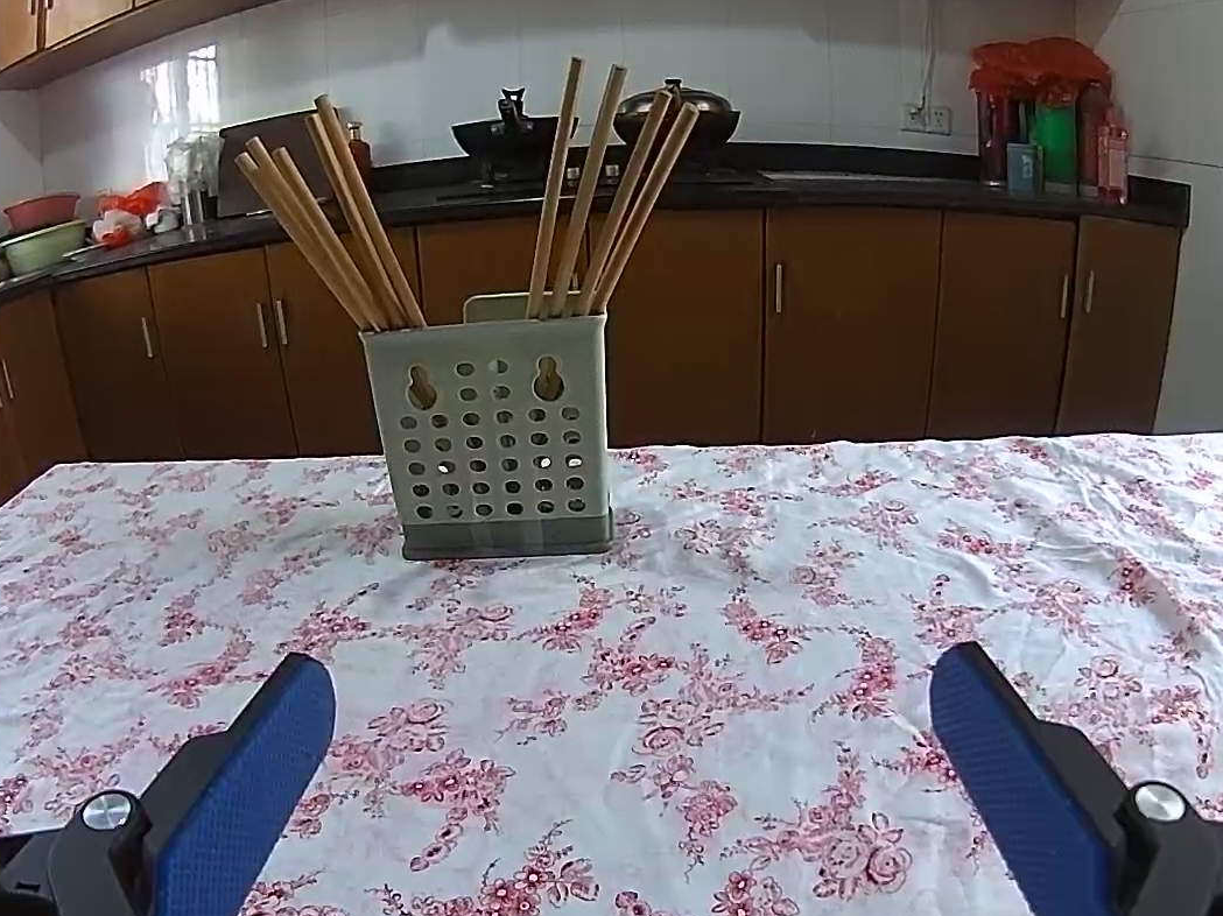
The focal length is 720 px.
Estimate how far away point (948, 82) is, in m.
1.766
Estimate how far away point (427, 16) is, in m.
1.707
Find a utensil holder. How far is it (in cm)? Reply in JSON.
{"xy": [490, 409], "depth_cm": 37.3}
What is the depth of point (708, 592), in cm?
37.3
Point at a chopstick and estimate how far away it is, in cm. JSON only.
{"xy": [574, 235], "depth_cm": 33.0}
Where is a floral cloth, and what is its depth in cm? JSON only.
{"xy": [638, 893], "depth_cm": 20.7}
